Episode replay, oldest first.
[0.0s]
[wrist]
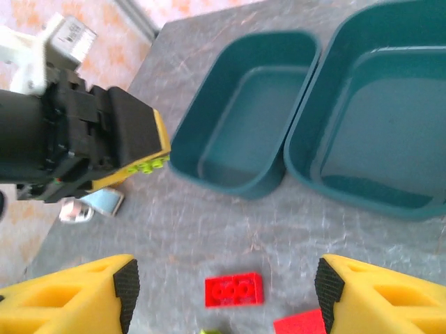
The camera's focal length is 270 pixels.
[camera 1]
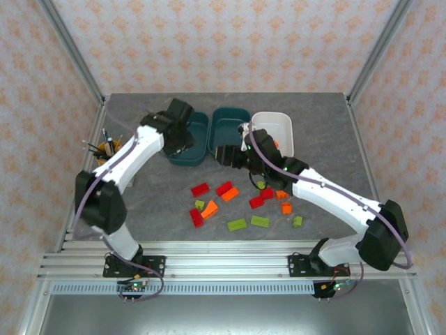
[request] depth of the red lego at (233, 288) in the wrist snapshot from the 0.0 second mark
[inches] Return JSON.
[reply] {"estimate_in": 11.8}
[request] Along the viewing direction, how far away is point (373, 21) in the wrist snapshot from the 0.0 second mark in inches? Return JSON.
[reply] {"estimate_in": 12.9}
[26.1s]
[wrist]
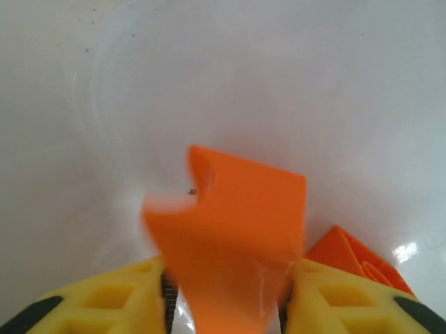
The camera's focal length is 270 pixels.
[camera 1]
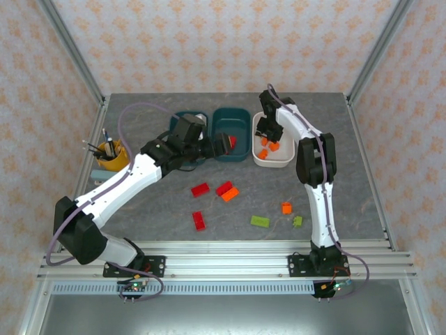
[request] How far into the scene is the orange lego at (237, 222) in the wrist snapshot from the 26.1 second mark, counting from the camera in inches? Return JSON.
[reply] {"estimate_in": 2.6}
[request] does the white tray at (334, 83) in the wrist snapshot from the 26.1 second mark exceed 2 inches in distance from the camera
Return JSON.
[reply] {"estimate": true}
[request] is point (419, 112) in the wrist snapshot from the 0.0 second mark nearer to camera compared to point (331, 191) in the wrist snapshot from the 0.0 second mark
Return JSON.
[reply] {"estimate": false}
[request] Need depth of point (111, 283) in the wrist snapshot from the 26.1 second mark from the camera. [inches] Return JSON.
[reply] {"estimate_in": 2.7}
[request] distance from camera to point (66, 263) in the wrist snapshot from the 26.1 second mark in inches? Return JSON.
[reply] {"estimate_in": 5.0}
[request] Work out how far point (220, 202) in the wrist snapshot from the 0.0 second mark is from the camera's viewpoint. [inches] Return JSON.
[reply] {"estimate_in": 15.0}
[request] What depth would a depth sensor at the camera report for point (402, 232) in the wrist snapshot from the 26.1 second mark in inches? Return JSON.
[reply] {"estimate_in": 4.0}
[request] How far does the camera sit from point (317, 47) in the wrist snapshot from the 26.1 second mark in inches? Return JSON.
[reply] {"estimate_in": 3.5}
